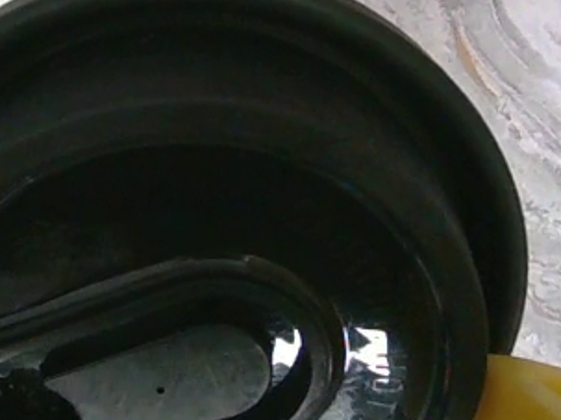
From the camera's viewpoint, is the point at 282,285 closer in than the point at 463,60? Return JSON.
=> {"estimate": true}
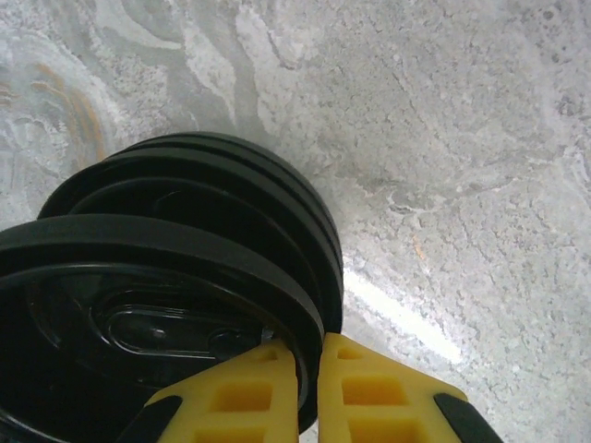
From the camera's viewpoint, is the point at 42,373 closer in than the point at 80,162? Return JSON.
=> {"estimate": true}
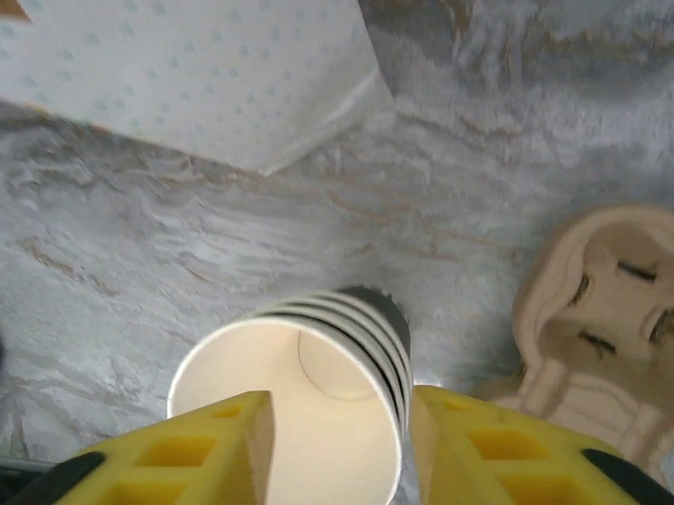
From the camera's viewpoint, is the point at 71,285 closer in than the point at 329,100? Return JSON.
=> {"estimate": false}
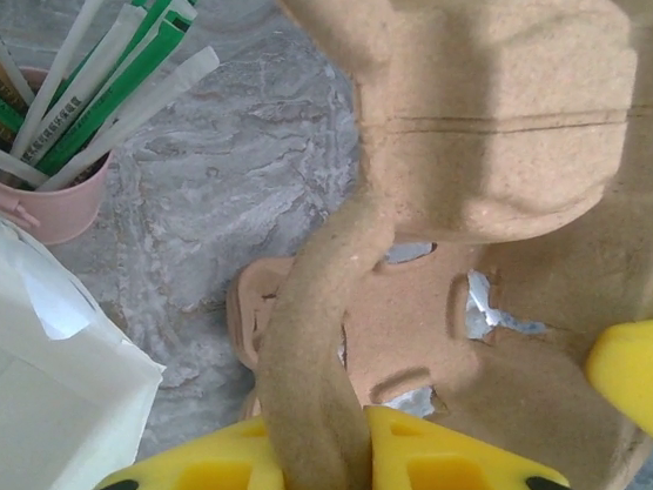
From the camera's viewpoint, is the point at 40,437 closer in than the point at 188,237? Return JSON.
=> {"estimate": true}
